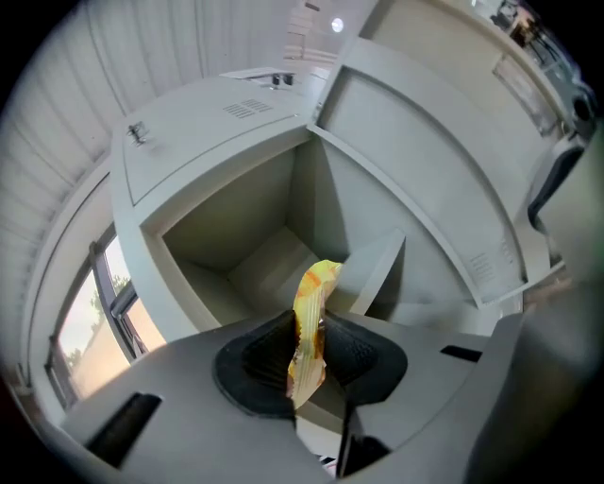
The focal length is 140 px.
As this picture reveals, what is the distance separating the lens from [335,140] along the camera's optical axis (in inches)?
6.56

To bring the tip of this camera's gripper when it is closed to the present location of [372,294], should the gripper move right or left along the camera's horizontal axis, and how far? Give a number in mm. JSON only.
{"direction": "right", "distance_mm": 79}

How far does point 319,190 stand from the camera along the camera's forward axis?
29.2 centimetres

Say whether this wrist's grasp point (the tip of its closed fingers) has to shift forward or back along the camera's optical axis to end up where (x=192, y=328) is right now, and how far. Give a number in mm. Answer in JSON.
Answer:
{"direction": "back", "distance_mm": 35}

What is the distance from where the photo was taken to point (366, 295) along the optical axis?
16.1cm

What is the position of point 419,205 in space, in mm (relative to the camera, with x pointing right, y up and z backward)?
(157, 48, -158)

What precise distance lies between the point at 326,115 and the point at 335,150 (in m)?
0.054

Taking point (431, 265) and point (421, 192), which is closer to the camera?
point (421, 192)

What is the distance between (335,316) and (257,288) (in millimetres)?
429

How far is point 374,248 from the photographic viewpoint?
0.245 meters

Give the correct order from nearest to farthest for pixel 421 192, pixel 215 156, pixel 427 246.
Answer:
pixel 215 156, pixel 421 192, pixel 427 246

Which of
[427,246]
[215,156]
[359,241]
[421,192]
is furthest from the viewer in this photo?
[359,241]

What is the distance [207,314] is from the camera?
0.095 metres

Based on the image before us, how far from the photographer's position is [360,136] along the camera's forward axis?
0.515ft

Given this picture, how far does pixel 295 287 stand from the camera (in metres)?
0.490

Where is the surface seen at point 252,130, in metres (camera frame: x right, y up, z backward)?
(-0.065, 0.140, -0.150)

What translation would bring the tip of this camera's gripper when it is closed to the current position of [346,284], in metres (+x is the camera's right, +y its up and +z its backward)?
(0.065, -0.019, -0.118)

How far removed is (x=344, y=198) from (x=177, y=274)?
27.0cm

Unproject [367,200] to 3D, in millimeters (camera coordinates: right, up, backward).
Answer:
(109, 68, -225)

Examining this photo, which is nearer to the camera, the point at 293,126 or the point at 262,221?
the point at 293,126

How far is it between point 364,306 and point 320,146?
0.247m

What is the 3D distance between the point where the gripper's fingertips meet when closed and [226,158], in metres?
0.167

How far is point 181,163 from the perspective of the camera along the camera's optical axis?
0.116 metres

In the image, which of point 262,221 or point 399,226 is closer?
point 399,226

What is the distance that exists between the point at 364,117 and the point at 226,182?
0.188 meters

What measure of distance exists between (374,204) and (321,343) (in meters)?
0.216

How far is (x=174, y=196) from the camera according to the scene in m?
0.105
